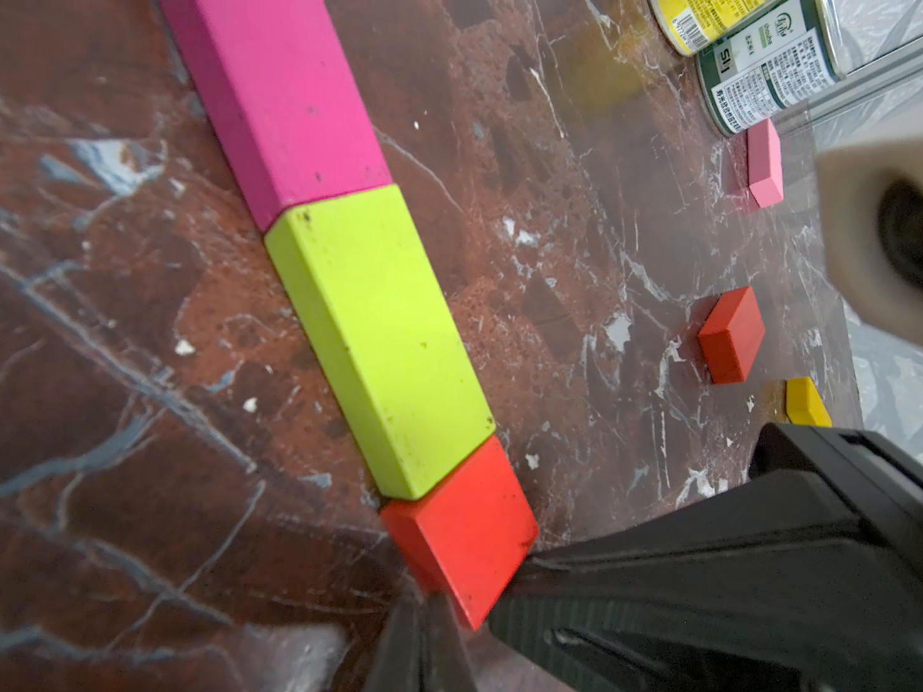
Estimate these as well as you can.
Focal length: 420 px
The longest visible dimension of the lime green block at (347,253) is 5.9 cm.
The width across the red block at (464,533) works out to 3.2 cm.
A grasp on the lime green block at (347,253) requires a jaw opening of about 3.1 cm.
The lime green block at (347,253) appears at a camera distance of 8.5 cm.
